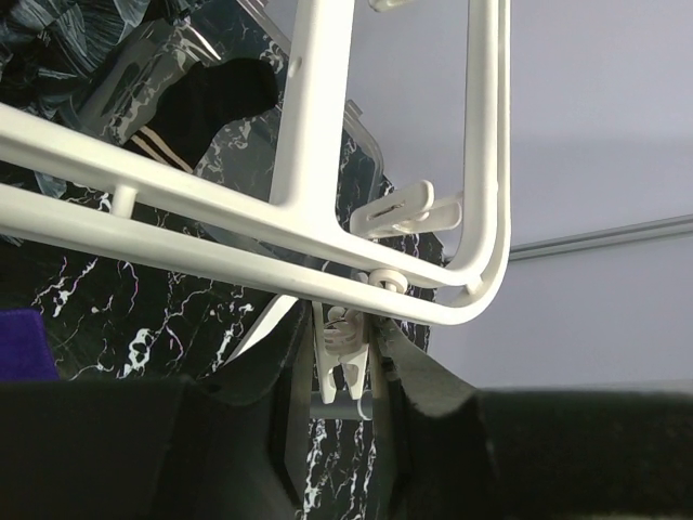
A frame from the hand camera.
Query: Which is nearer in depth, the spot at column 151, row 290 or the spot at column 626, row 408?
Result: The spot at column 626, row 408.
Query: Which is nearer in depth, the spot at column 573, row 255 or the spot at column 547, row 20?
Result: The spot at column 547, row 20.
Query: Which is nearer in depth, the spot at column 83, row 44 or the spot at column 399, row 170?
Result: The spot at column 83, row 44.
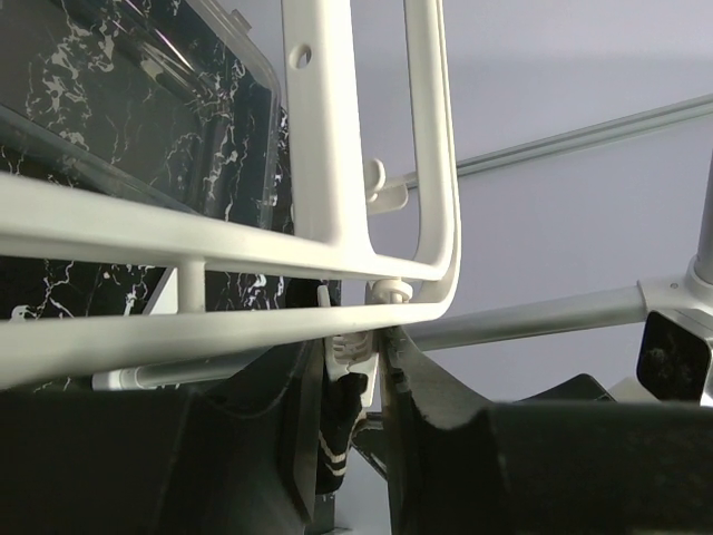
Query: Which is nearer in depth, the spot at column 495, row 201 or the spot at column 187, row 210?
Result: The spot at column 187, row 210.
Query: Which is nearer in depth, the spot at column 682, row 299 or the spot at column 401, row 240?
Result: The spot at column 682, row 299.
Query: Which is nearer in depth, the spot at column 654, row 294 or the spot at column 362, row 112?
Result: The spot at column 654, row 294.
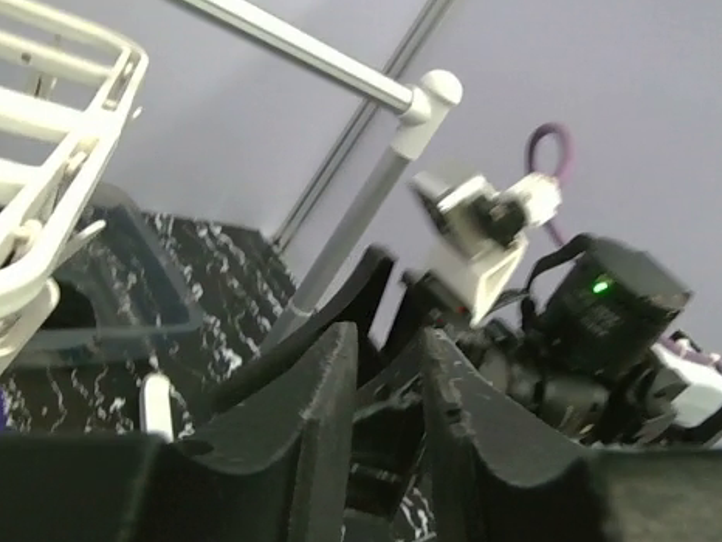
Query: Which is nearer in depth, the spot at column 192, row 202 or the spot at column 547, row 50?
Result: The spot at column 547, row 50.
Query: Which is nearer in depth, the spot at column 58, row 494 or the spot at column 388, row 479?
Result: The spot at column 58, row 494.
Query: Which is nearer in depth, the spot at column 284, row 212 or the spot at column 665, row 50?
Result: The spot at column 665, row 50.
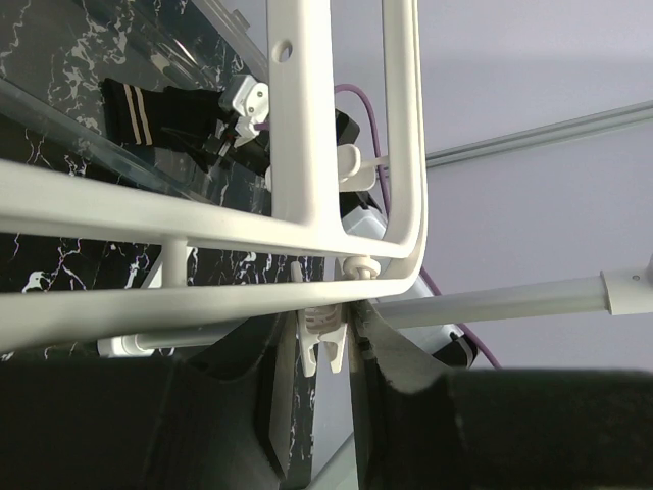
Query: Which is nearer in depth, the spot at column 145, row 120 or the spot at column 57, row 158?
Result: The spot at column 57, row 158.
Query: Which is nearer in depth, the spot at column 554, row 50 or the spot at column 616, row 128?
Result: The spot at column 554, row 50.
Query: Which is nearer in depth, the spot at column 637, row 168 or the spot at column 183, row 143?
Result: The spot at column 183, row 143.
